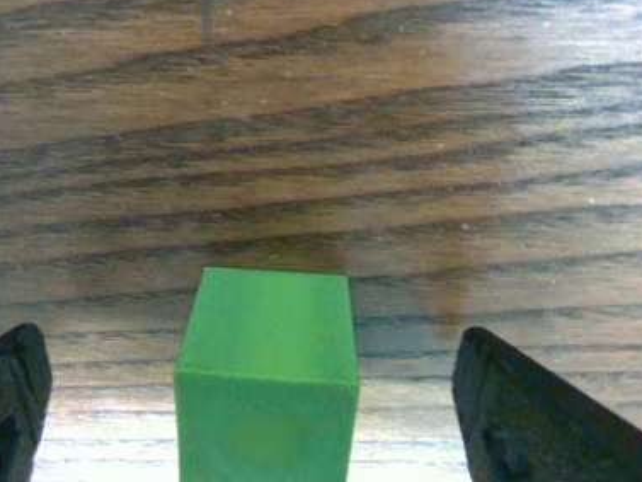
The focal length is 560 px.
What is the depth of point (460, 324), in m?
0.10
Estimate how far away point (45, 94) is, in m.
0.09
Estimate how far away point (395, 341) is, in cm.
10.4
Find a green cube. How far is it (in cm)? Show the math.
Pixel: (268, 355)
Edge pixels: (176, 374), (356, 374)
Apparent size = 356 − 176 = 180 px
True size ≈ 2.5 cm
Depth = focal length × true size ÷ apparent size = 560 × 2.5 ÷ 180 = 7.8 cm
